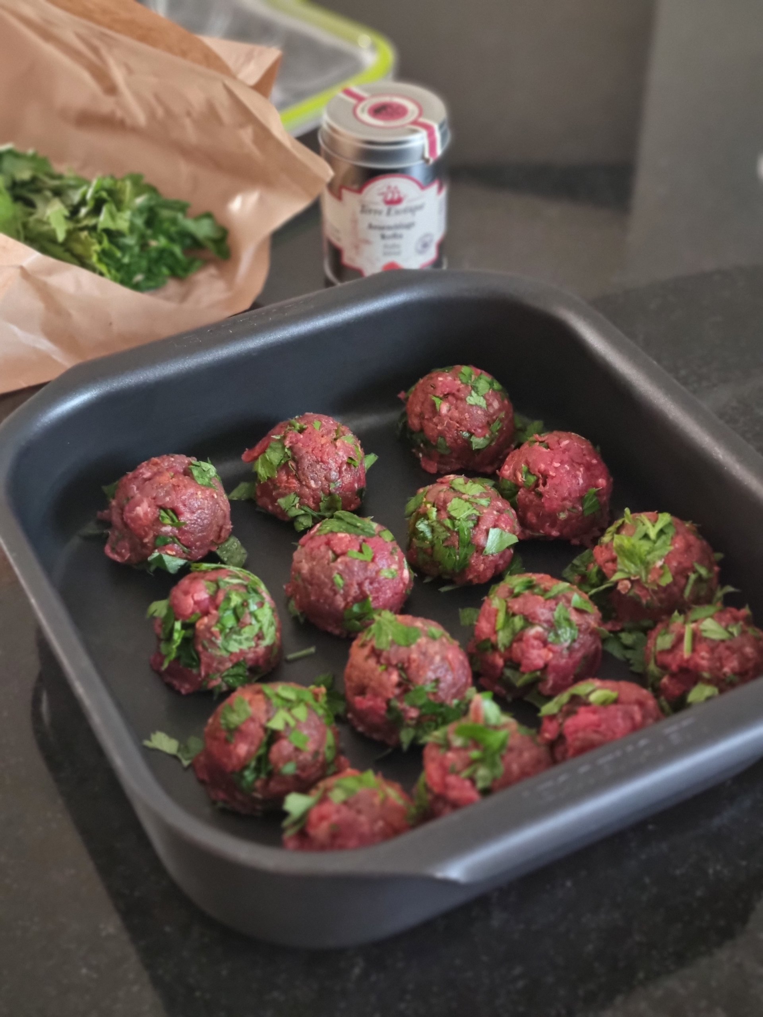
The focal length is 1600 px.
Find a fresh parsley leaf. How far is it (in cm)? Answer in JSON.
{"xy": [176, 747], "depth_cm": 51.9}
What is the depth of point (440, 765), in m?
0.470
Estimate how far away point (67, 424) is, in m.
0.562
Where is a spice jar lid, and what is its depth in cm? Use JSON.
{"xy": [386, 125], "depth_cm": 63.5}
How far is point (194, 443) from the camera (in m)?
0.605
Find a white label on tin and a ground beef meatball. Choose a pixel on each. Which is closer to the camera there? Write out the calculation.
White label on tin: pixel (387, 224), depth ≈ 65.3 cm
Ground beef meatball: pixel (267, 747), depth ≈ 49.6 cm
Comparison: 49.6 < 65.3
Closer: ground beef meatball
